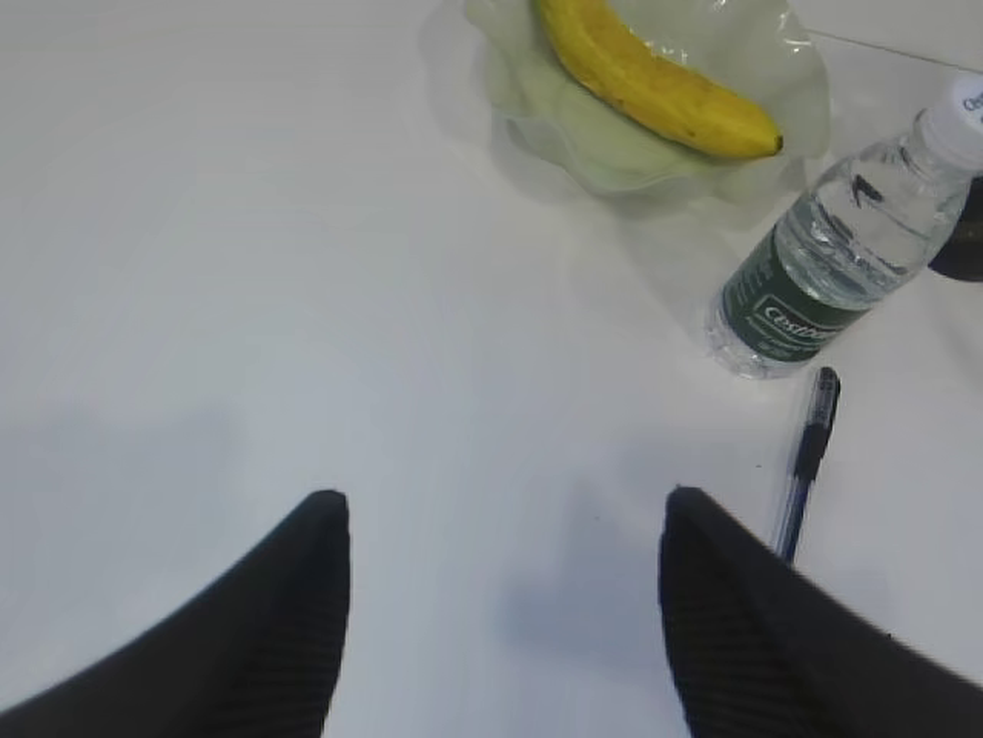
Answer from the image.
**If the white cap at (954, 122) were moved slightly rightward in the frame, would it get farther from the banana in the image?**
yes

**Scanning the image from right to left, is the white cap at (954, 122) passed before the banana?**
yes

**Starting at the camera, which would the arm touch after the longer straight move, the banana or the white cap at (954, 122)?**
the banana

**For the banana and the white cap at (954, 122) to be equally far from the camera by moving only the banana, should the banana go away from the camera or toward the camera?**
toward the camera

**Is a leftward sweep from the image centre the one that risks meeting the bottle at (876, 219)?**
no

